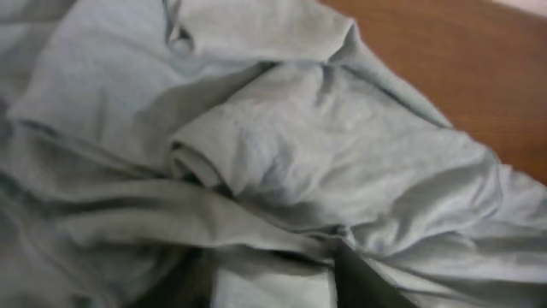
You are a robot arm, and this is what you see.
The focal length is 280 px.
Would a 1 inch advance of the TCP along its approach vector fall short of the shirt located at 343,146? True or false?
true
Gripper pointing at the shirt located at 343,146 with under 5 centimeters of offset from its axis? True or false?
true
